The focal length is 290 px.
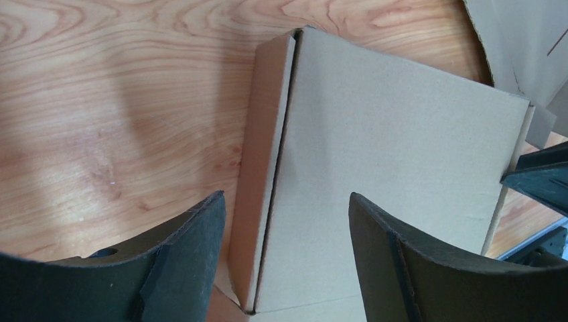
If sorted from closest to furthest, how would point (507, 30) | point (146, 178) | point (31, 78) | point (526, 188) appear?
1. point (31, 78)
2. point (146, 178)
3. point (526, 188)
4. point (507, 30)

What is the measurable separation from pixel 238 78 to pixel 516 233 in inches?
19.56

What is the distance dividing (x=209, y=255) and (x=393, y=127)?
5.97 inches

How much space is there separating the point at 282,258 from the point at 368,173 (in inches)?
3.29

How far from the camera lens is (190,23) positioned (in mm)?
190

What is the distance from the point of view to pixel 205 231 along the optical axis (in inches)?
4.43

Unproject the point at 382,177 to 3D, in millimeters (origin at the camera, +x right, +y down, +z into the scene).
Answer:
(69, 10, 214)

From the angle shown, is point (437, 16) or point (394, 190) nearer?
point (394, 190)

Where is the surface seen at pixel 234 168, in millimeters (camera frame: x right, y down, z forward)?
(-43, 3, 229)

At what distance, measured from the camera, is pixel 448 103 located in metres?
0.226

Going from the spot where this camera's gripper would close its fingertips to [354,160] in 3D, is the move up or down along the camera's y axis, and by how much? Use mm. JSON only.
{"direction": "up", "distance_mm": 20}

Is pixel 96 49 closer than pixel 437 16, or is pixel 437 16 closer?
pixel 96 49

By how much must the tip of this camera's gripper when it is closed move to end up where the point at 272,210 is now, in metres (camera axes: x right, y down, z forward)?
(-0.009, 0.012, 0.032)

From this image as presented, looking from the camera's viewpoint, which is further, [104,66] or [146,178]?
[146,178]

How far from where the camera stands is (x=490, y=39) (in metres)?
0.307

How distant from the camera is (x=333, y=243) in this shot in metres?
0.208

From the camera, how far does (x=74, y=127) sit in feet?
0.583

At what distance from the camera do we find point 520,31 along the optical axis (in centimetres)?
33.1

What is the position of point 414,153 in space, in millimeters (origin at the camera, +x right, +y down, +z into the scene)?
(96, -8, 222)

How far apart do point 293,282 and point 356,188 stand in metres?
0.079

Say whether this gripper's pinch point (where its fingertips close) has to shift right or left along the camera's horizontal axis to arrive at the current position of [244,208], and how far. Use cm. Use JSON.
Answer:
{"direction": "left", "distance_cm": 3.2}

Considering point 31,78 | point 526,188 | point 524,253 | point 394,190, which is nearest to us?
point 31,78

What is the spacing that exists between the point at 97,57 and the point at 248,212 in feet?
0.443

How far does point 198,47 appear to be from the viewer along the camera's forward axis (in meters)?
0.195

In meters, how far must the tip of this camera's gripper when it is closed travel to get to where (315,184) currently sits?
0.044

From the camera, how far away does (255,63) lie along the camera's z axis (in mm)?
211

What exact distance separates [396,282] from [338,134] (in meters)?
0.116
